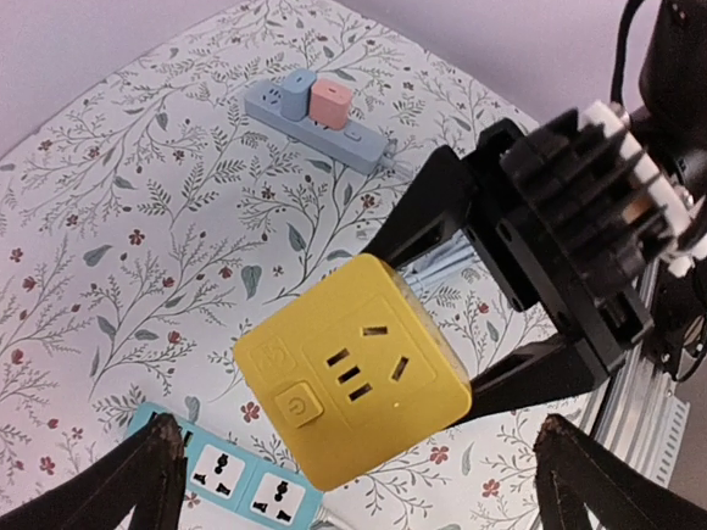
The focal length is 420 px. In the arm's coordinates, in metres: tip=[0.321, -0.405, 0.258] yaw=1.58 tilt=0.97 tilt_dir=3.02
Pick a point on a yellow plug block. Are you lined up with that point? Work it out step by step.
Yellow plug block: at (355, 377)
Where the gripper would land, going straight down: (342, 447)
Offset right in the image ≈ 0.002 m
Offset up in the image ≈ 0.022 m
Image right, in the arm's axes = (cos(yaw), sin(yaw)) = (cos(1.58), sin(1.58)) = (-0.009, 1.000)
Image up, in the arm's axes = (-sin(yaw), cos(yaw)) = (-1.000, -0.009)
Move = offset right · image right + offset up · image up = 0.002 · (-0.009, 1.000) + 0.022 · (-1.000, -0.009) = (-0.022, 0.002) m
Goal = tip + move = (0.321, -0.405) + (-0.022, 0.002) = (0.299, -0.403) m
Length of the move = √((-0.022)² + 0.002²) = 0.022 m
Lined up (within 0.02 m)? 0.022 ≥ 0.02, so no
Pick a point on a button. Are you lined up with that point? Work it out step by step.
Button: at (298, 405)
Where the gripper would land, going straight down: (342, 447)
Offset right in the image ≈ -0.014 m
Offset up in the image ≈ 0.013 m
Image right, in the arm's axes = (cos(yaw), sin(yaw)) = (cos(1.58), sin(1.58)) = (-0.009, 1.000)
Image up, in the arm's axes = (-sin(yaw), cos(yaw)) = (-1.000, -0.009)
Move = offset right · image right + offset up · image up = -0.014 · (-0.009, 1.000) + 0.013 · (-1.000, -0.009) = (-0.013, -0.014) m
Goal = tip + move = (0.321, -0.405) + (-0.013, -0.014) = (0.308, -0.419) m
Length of the move = √((-0.013)² + (-0.014)²) = 0.019 m
Lined up (within 0.02 m)? 0.019 < 0.02, so yes
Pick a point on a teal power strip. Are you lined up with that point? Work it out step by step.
Teal power strip: at (271, 496)
Where the gripper would land, going straight down: (342, 447)
Offset right in the image ≈ -0.021 m
Offset up in the image ≈ -0.040 m
Image right, in the arm's axes = (cos(yaw), sin(yaw)) = (cos(1.58), sin(1.58)) = (-0.009, 1.000)
Image up, in the arm's axes = (-sin(yaw), cos(yaw)) = (-1.000, -0.009)
Move = offset right · image right + offset up · image up = -0.021 · (-0.009, 1.000) + (-0.040) · (-1.000, -0.009) = (0.040, -0.021) m
Goal = tip + move = (0.321, -0.405) + (0.040, -0.021) = (0.361, -0.426) m
Length of the move = √(0.040² + (-0.021)²) = 0.045 m
Lined up (within 0.02 m)? 0.045 ≥ 0.02, so no
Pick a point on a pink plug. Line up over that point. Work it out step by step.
Pink plug: at (330, 98)
Where the gripper would land, going straight down: (342, 447)
Offset right in the image ≈ 0.005 m (measured in the arm's xy plane; from this camera angle, the point appears left of the landing spot)
Offset up in the image ≈ 0.325 m
Image right, in the arm's axes = (cos(yaw), sin(yaw)) = (cos(1.58), sin(1.58)) = (-0.009, 1.000)
Image up, in the arm's axes = (-sin(yaw), cos(yaw)) = (-1.000, -0.009)
Move = offset right · image right + offset up · image up = 0.005 · (-0.009, 1.000) + 0.325 · (-1.000, -0.009) = (-0.325, 0.002) m
Goal = tip + move = (0.321, -0.405) + (-0.325, 0.002) = (-0.004, -0.403) m
Length of the move = √((-0.325)² + 0.002²) = 0.325 m
Already lined up (within 0.02 m)? 0.325 ≥ 0.02, so no
